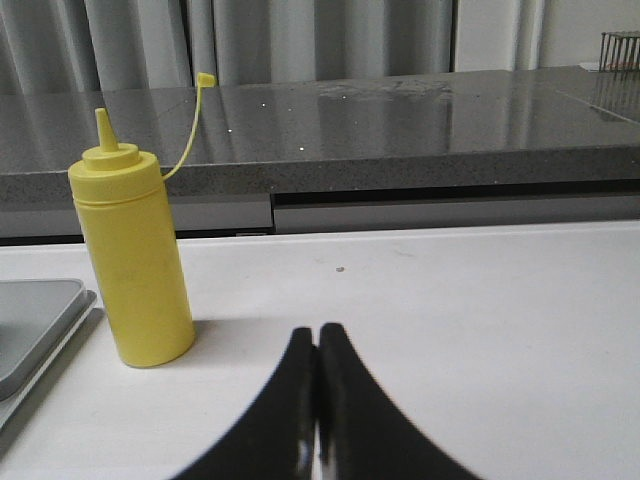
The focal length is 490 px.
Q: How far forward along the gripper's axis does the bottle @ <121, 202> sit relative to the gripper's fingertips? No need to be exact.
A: 22cm
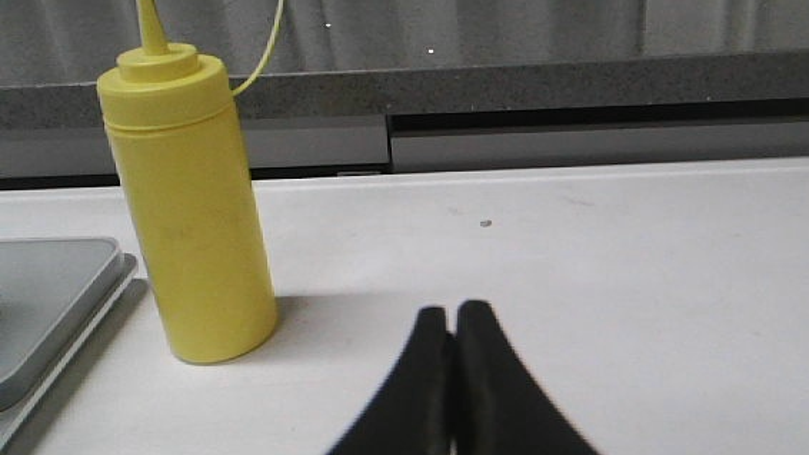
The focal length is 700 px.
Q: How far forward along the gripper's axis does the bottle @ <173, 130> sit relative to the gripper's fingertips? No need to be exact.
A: 22cm
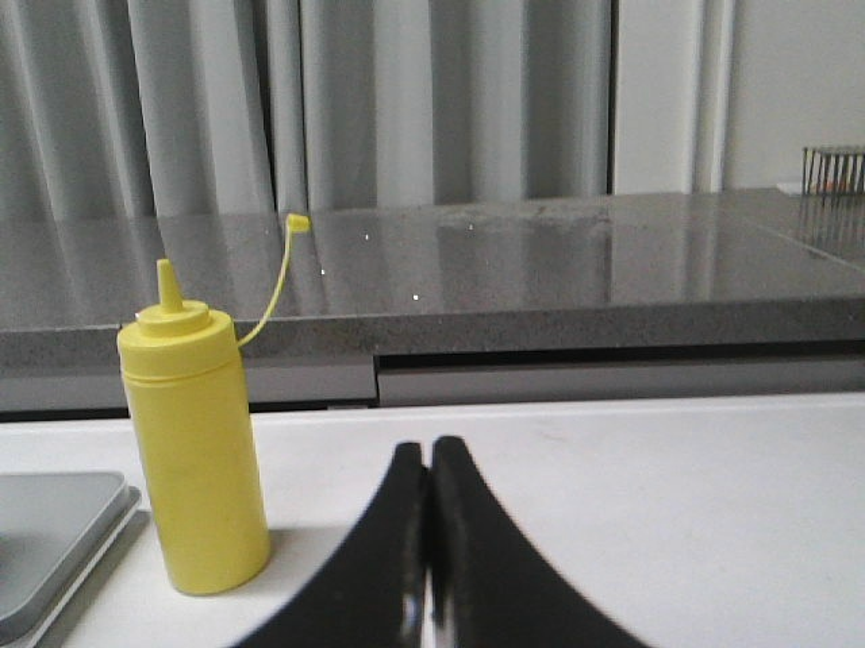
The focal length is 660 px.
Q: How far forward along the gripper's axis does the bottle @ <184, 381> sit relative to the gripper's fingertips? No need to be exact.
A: 22cm
